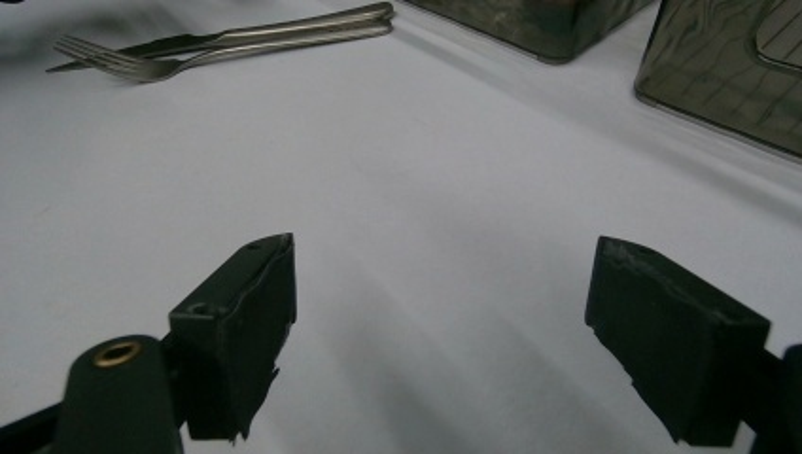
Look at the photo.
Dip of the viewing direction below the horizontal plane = 52 degrees
